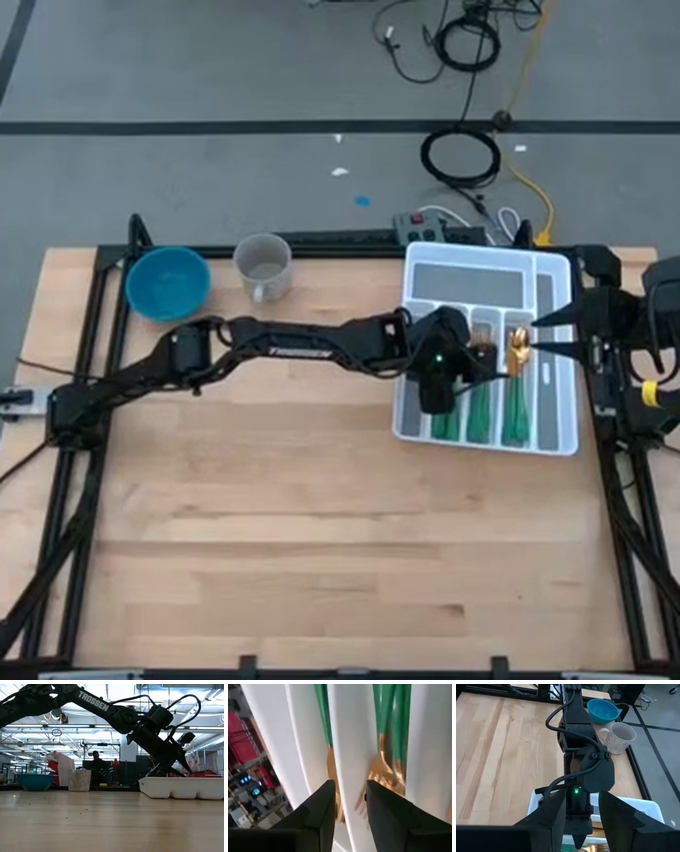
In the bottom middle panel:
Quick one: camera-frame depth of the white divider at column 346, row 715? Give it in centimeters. 14.6
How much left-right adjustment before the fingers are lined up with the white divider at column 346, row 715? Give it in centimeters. left 0.2
